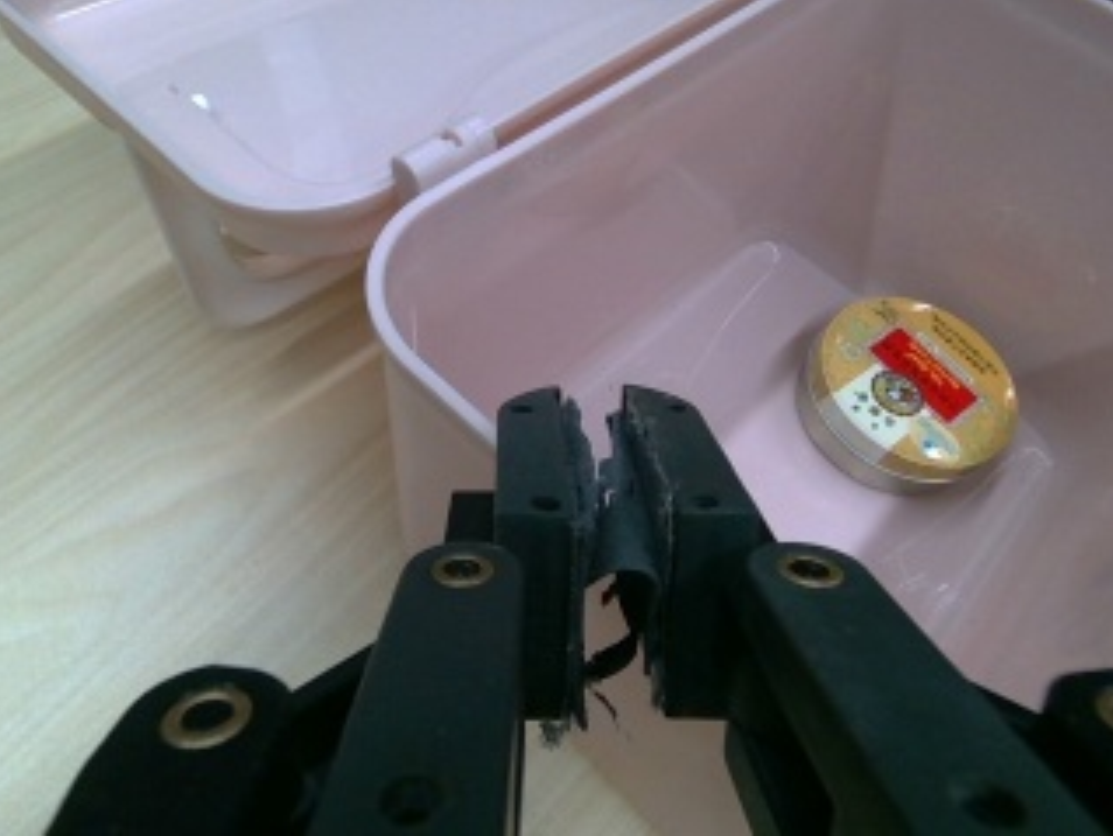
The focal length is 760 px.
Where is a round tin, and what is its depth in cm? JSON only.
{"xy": [908, 400], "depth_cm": 25.5}
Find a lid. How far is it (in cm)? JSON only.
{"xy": [278, 92], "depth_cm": 19.4}
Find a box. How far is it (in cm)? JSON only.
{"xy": [988, 159], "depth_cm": 24.0}
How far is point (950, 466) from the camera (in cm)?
24.5
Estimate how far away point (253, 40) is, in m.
0.20
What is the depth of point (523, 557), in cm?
8.0
